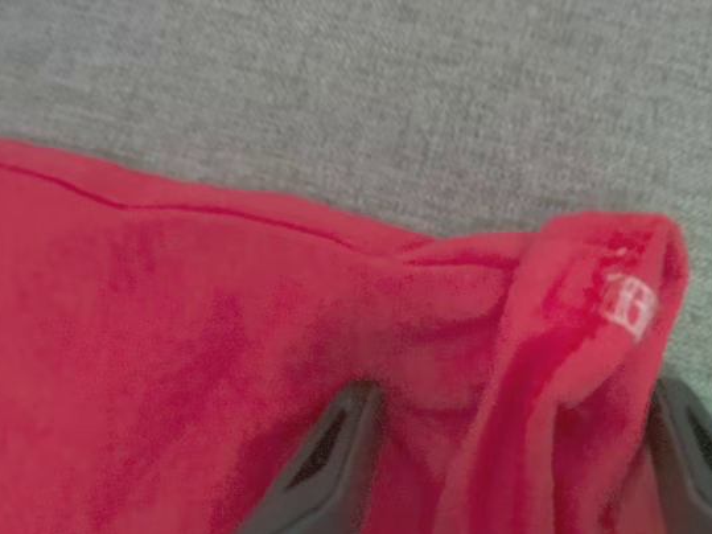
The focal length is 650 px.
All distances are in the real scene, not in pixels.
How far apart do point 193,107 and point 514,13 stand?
0.188 feet

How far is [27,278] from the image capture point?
0.111 metres

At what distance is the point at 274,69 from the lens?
0.118 m

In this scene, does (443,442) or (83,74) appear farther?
(83,74)

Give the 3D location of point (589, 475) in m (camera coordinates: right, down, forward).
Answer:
(0.032, 0.029, 0.086)

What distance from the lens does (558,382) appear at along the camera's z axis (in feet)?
0.276

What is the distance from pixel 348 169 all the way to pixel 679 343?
6.1 cm

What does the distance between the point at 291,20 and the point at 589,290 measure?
71 mm

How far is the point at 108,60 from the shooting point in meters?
0.122

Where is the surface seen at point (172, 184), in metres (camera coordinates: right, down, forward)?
(-0.028, -0.013, 0.111)

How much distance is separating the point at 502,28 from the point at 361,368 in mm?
64

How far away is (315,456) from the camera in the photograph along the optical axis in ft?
0.294

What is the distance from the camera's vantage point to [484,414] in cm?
8.7

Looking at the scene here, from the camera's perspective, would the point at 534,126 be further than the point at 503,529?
Yes

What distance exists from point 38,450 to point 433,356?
59 mm

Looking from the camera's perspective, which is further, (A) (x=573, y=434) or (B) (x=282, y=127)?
(B) (x=282, y=127)

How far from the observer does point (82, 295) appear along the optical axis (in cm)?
10.9

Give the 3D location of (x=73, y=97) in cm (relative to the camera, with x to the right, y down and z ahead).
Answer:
(-4.6, -2.8, 12.2)

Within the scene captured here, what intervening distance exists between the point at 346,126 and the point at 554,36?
0.131ft

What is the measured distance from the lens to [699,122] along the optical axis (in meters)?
0.106

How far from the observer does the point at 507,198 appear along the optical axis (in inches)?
4.21
